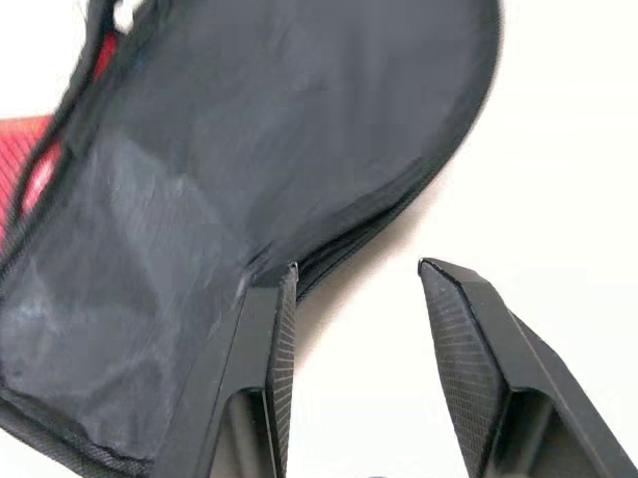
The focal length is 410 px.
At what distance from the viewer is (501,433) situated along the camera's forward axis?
0.213 feet

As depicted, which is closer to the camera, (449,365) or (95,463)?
(449,365)

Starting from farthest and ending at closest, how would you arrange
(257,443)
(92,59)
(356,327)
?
(92,59)
(356,327)
(257,443)

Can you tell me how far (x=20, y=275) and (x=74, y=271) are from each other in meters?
0.03

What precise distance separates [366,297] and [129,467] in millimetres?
117

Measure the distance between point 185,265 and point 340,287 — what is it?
0.218 feet

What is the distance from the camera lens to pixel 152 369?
0.17 meters

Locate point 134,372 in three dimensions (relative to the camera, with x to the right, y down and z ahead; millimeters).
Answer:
(-78, 57, 171)

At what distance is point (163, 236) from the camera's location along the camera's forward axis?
180 mm

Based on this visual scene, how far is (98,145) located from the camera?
206 millimetres

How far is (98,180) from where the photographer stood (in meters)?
0.20

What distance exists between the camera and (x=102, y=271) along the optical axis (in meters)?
0.19

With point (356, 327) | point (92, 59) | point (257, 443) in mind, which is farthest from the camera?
point (92, 59)

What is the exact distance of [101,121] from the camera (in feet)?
0.69

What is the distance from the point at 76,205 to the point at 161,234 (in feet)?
0.18

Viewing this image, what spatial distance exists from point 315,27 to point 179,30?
0.238ft

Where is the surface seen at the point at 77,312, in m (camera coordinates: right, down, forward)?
(-0.111, 0.034, 0.184)

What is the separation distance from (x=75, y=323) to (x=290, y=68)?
15.6 cm

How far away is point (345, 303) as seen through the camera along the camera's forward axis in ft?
0.54

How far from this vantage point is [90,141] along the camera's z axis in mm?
207

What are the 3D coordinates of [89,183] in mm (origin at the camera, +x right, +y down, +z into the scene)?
(-114, -28, 202)

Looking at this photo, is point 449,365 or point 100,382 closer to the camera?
point 449,365

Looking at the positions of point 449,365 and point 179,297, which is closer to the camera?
point 449,365
